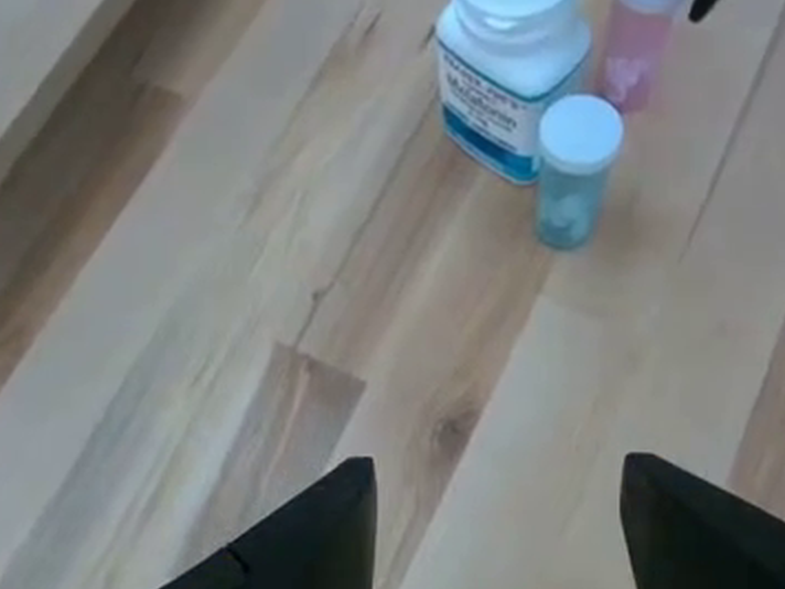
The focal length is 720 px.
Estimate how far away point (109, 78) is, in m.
0.324
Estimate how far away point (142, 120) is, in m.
0.315
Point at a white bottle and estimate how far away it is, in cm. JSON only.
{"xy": [510, 27], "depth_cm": 21.9}
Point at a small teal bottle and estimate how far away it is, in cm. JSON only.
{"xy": [581, 129], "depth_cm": 22.7}
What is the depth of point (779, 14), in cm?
31.0
